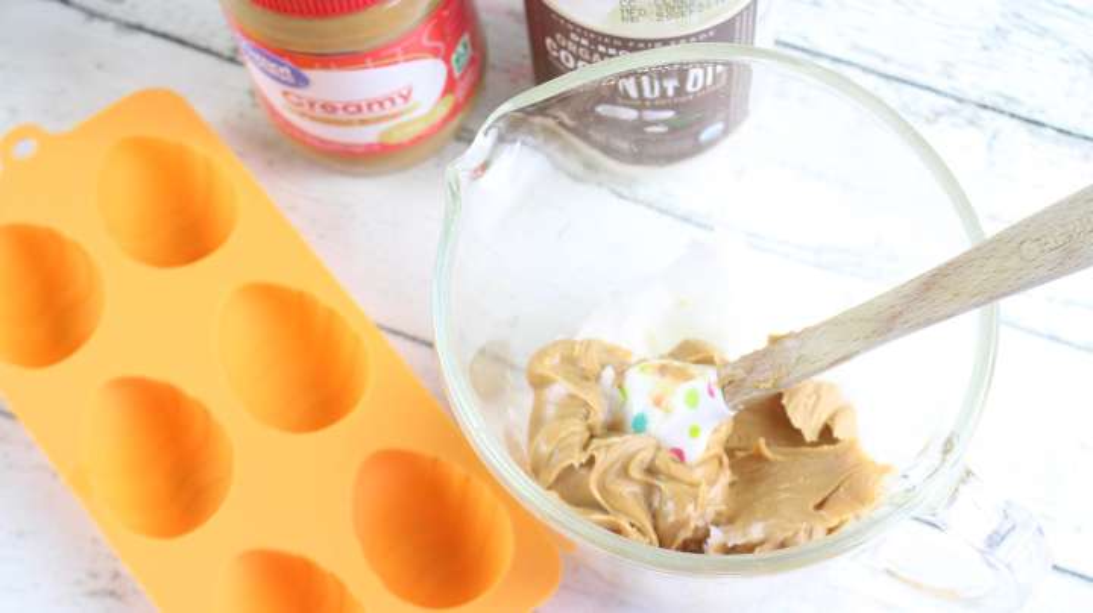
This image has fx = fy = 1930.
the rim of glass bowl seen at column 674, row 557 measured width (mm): 170
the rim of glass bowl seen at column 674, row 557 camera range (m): 0.545
